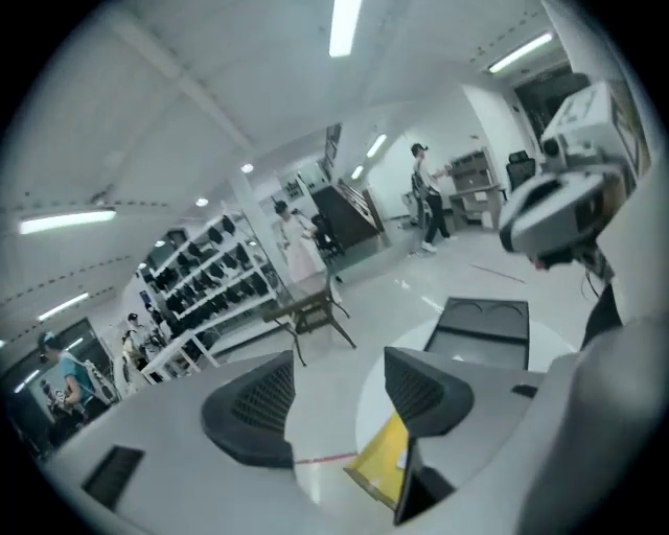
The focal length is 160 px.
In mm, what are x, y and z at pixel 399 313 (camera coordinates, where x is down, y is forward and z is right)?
(495, 1624, 688)

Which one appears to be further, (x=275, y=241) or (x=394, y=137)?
(x=394, y=137)

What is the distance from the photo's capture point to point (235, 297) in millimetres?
2116

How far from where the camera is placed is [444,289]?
159.2cm

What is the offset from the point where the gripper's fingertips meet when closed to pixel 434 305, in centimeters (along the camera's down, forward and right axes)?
(32.9, 135.8, 100.6)

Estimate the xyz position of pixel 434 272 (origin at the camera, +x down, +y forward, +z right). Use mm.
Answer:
(45, 2022, 1376)

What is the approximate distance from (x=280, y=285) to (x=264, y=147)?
2254 millimetres

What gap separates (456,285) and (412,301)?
1.791 feet

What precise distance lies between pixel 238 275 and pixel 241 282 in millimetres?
145

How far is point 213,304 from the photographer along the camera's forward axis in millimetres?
2057

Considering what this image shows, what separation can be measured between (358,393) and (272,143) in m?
3.222

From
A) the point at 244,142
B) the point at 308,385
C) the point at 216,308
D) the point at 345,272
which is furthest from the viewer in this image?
the point at 345,272

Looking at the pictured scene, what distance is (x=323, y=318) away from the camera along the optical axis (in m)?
1.404

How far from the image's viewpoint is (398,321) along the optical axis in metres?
1.531

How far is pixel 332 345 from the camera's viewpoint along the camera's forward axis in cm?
162.9

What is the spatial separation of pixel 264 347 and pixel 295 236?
1.691 meters

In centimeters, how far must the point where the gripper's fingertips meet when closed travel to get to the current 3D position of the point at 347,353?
153.7

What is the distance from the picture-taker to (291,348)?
1.836 m

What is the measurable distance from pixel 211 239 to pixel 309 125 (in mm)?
2195

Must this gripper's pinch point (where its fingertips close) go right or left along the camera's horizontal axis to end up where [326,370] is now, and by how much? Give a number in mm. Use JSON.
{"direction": "left", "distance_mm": 105}

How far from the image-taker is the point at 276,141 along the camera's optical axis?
1931 mm

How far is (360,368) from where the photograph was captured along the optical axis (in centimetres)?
120.8

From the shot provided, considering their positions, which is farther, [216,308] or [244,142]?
[216,308]

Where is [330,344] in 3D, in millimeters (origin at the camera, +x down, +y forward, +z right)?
(844, 1659, -69)

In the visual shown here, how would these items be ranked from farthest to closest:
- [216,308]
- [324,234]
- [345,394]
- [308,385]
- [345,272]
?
1. [324,234]
2. [345,272]
3. [216,308]
4. [308,385]
5. [345,394]

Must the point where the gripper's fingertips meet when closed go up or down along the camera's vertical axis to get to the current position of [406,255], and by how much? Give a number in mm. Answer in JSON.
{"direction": "up", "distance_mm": 324}

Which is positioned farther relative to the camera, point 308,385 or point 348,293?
point 348,293
